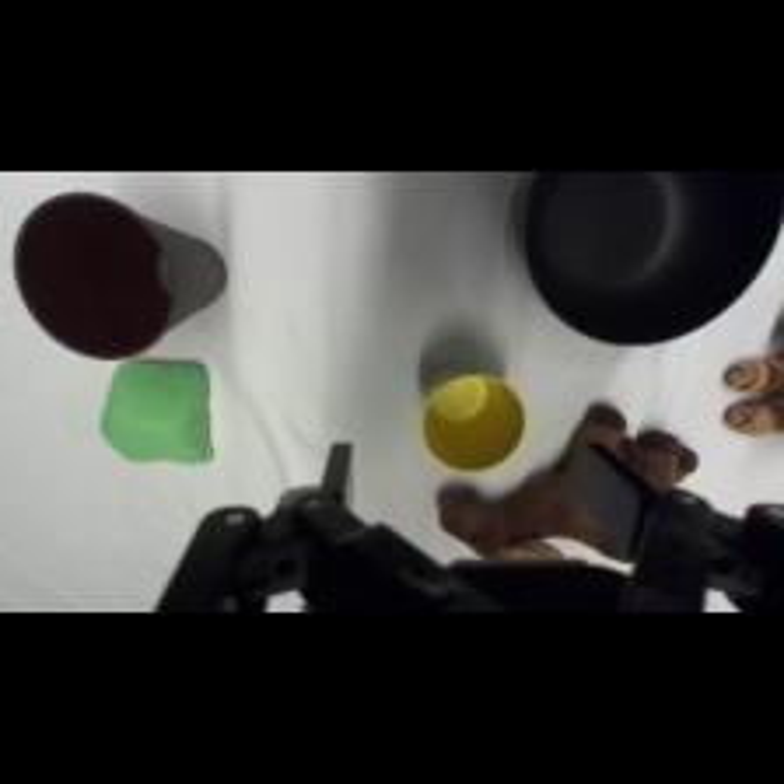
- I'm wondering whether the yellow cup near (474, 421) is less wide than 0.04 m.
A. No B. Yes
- A. No
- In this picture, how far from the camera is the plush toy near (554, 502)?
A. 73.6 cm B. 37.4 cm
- B. 37.4 cm
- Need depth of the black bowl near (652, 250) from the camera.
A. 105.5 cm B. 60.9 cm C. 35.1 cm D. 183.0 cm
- C. 35.1 cm
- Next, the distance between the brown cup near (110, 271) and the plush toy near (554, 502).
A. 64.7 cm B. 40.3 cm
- B. 40.3 cm
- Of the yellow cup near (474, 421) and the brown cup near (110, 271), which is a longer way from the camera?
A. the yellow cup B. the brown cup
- A. the yellow cup
